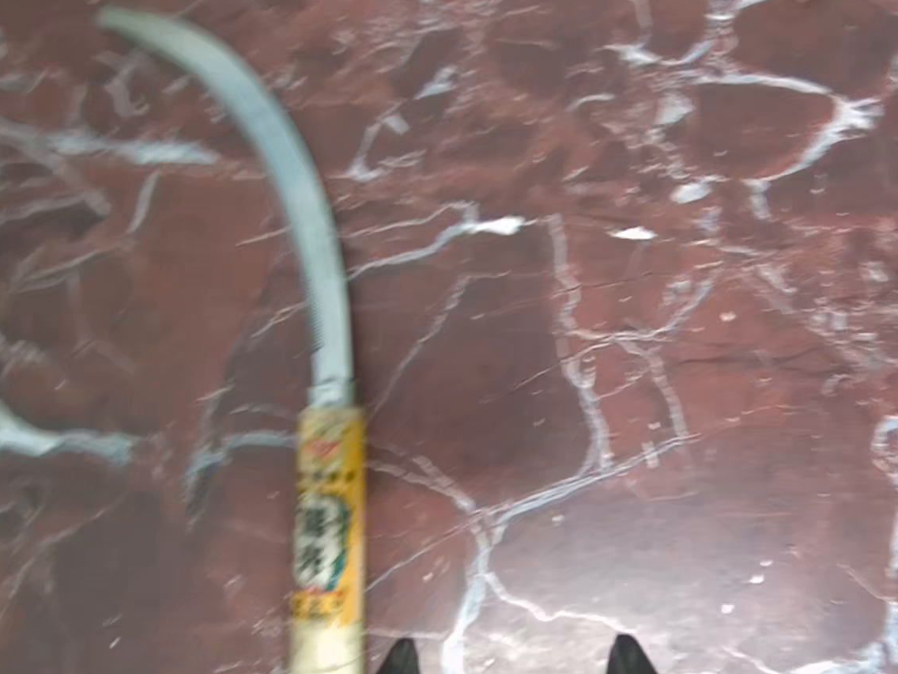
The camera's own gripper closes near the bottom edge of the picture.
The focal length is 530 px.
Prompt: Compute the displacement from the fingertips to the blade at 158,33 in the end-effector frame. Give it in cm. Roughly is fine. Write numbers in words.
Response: Left: thirteen centimetres, then up: ten centimetres, then forward: seventeen centimetres

